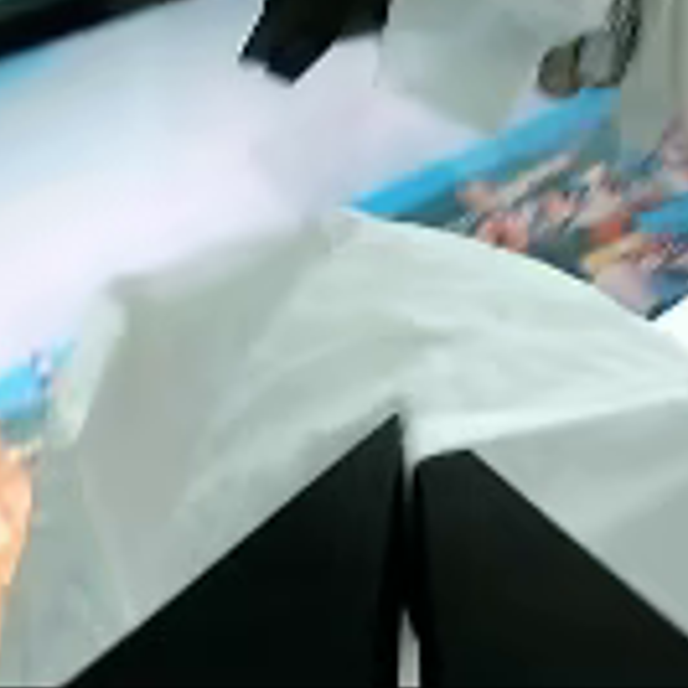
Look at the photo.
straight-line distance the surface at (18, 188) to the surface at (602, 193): 42.8 cm
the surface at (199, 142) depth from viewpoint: 90.6 cm
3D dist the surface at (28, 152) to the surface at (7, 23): 14.5 cm
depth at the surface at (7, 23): 95.5 cm
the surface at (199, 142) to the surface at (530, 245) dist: 25.3 cm
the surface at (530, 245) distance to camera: 89.0 cm
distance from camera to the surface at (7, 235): 82.4 cm
